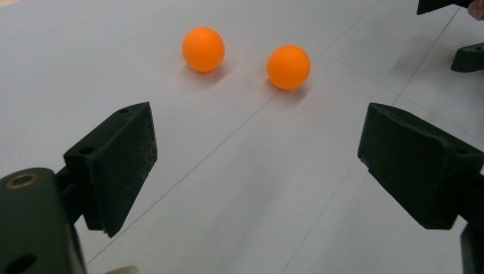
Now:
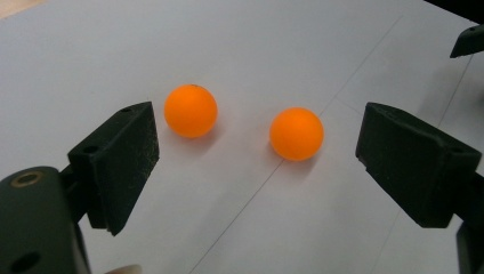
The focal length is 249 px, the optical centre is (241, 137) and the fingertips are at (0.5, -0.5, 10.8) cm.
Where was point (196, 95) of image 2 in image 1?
[208, 34]
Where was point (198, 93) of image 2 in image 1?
[209, 33]
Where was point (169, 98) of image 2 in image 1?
[186, 37]
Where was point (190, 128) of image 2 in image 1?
[202, 64]
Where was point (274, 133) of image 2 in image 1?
[271, 66]
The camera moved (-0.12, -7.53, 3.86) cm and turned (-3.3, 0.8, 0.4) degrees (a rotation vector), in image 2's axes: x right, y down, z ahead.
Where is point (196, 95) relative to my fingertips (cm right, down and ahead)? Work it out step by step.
Same point in image 1: (208, 34)
Lens distortion: small
Without the rotation = (208, 34) rotated by (3.3, -0.8, -0.4) degrees = (203, 17)
Disparity in y = 17 − 95 = -78 px
Pixels from centre = 17 − 137 = -120 px
Depth = (focal length × move down − pixels from centre × move ahead) / disparity = (249 × (-7.53) − (-120) × 3.86) / (-78) = (-1874.97 − (-463.2)) / (-78) = -1411.77 / (-78) = 18.1 cm
Right of the camera = (x − centre x) × depth / focal length = (196 − 241) × 18.1 / 249 = -3.3 cm
Down from the camera = (y − centre y) × depth / focal length = (95 − 137) × 18.1 / 249 = -3.1 cm
Offset = (right, down, depth) − fingertips = (-3.3, -3.1, 18.1) − (0.5, -0.5, 10.8) = (-3.8, -2.6, 7.3) cm
Between the fingers? no
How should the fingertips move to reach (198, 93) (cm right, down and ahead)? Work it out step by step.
Same point in image 1: (209, 33)
Lens distortion: small
Without the rotation = (209, 33) rotated by (3.3, -0.8, -0.4) degrees = (204, 16)
Disparity in y = 16 − 93 = -77 px
Pixels from centre = 16 − 137 = -121 px
Depth = (focal length × move down − pixels from centre × move ahead) / disparity = (249 × (-7.53) − (-121) × 3.86) / (-77) = (-1874.97 − (-467.06)) / (-77) = -1407.91 / (-77) = 18.3 cm
Right of the camera = (x − centre x) × depth / focal length = (198 − 241) × 18.3 / 249 = -3.2 cm
Down from the camera = (y − centre y) × depth / focal length = (93 − 137) × 18.3 / 249 = -3.2 cm
Offset = (right, down, depth) − fingertips = (-3.2, -3.2, 18.3) − (0.5, -0.5, 10.8) = (-3.7, -2.7, 7.5) cm
Between the fingers? no
